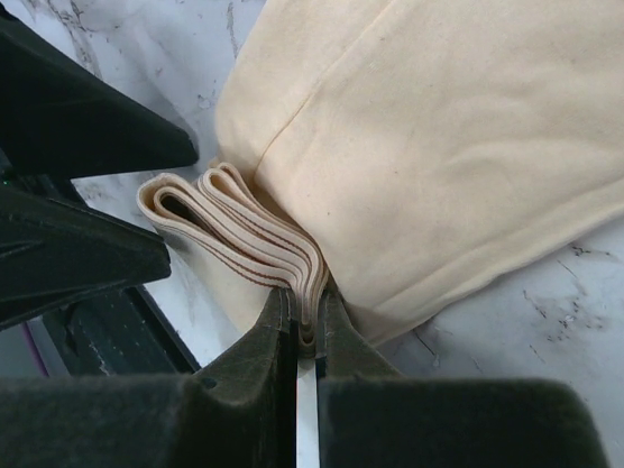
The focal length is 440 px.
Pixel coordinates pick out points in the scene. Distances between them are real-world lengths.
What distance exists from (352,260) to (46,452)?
9.7 centimetres

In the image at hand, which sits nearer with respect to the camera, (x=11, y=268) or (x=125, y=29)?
(x=11, y=268)

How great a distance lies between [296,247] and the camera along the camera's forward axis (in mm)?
136

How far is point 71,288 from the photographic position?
14.0 cm

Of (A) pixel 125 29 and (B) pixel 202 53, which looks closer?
(B) pixel 202 53

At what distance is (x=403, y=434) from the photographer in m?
0.031

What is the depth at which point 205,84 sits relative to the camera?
7.28 inches

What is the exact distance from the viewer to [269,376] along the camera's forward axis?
0.078 metres

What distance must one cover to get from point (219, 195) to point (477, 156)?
0.076m

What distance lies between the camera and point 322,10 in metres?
0.112

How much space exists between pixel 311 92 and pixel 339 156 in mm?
19

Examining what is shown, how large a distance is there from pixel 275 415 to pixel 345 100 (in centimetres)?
7.8

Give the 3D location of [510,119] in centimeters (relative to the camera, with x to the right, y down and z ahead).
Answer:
(4.3, -2.5, 9.3)

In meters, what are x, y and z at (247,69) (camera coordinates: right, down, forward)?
(-0.019, -0.049, 0.132)

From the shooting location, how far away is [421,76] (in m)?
0.102

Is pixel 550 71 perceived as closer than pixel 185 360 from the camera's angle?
Yes

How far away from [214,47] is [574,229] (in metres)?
0.147

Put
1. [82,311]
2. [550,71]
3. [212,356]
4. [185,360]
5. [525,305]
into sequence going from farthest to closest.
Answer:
[82,311]
[185,360]
[212,356]
[525,305]
[550,71]

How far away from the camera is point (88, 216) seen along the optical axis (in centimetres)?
13.0

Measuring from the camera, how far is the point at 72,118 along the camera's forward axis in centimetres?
17.5

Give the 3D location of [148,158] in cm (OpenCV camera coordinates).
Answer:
(-6.9, -3.2, 19.0)

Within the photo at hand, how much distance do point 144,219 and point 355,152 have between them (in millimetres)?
157

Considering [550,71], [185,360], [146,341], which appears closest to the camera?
[550,71]
